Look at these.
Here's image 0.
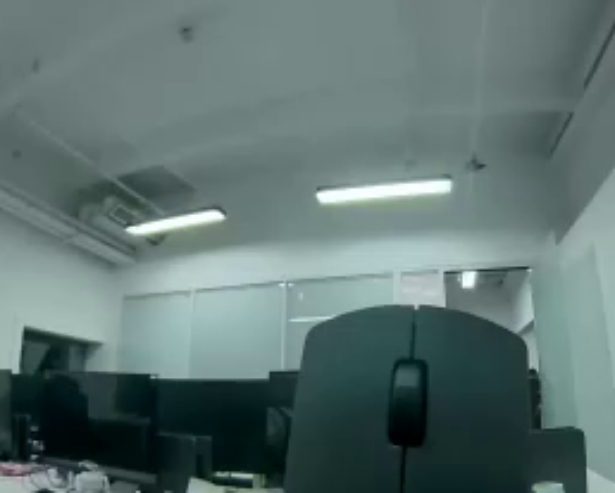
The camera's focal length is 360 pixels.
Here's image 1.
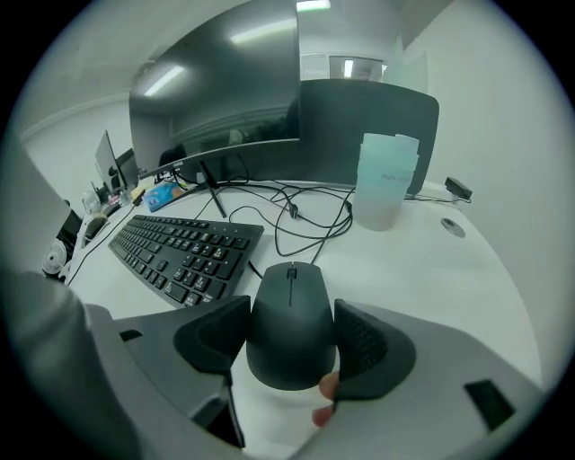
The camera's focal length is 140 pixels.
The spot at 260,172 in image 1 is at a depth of 1 foot.
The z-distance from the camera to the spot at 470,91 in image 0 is 11 feet.
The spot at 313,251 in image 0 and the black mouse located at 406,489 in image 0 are 15 feet apart.
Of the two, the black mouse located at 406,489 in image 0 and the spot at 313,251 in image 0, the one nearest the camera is the black mouse located at 406,489 in image 0.
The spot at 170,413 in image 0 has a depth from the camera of 5 feet.
